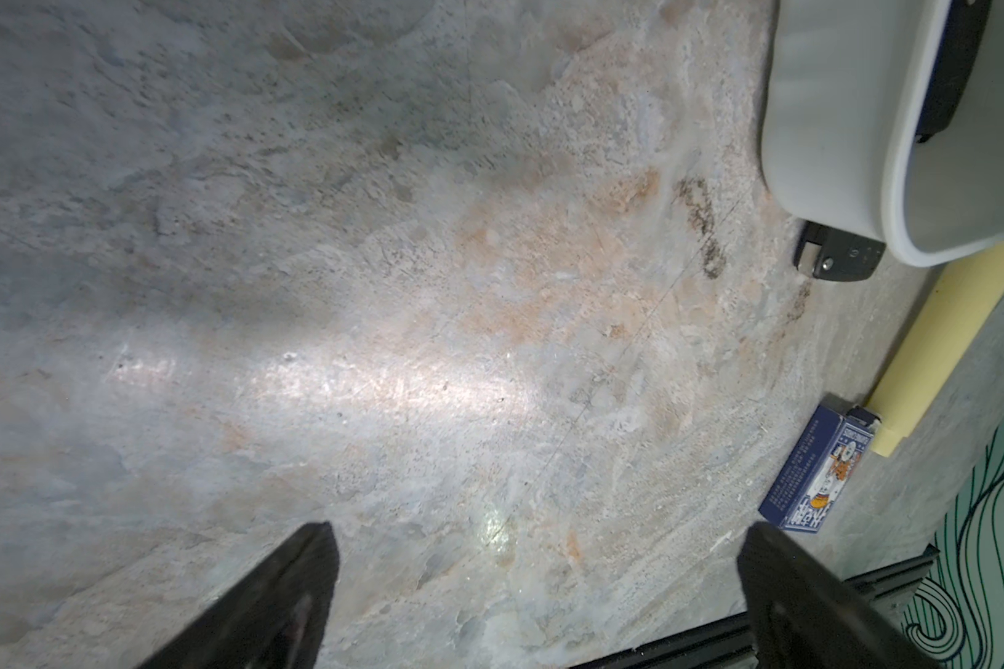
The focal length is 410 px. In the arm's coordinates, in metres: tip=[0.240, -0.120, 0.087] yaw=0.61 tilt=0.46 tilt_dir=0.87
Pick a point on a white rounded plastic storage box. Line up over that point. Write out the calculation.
White rounded plastic storage box: pixel (945, 196)
Going straight down, the gripper lands at: (447, 375)
Error right in the picture ≈ 0.246 m
Error up in the picture ≈ 0.055 m
Picture right, in the arm's axes = (cos(yaw), sin(yaw)) = (cos(0.61), sin(0.61)) = (0.820, 0.573)
Picture up, in the arm's axes = (-sin(yaw), cos(yaw)) = (-0.573, 0.820)
Move = error right × picture right + error up × picture up = 0.246 × (0.820, 0.573) + 0.055 × (-0.573, 0.820) = (0.170, 0.186) m
Goal = tip + move = (0.240, -0.120) + (0.170, 0.186) = (0.410, 0.066) m
Length of the move = √(0.170² + 0.186²) = 0.252 m
Lined up to begin with (within 0.02 m)? 0.252 ≥ 0.02, so no
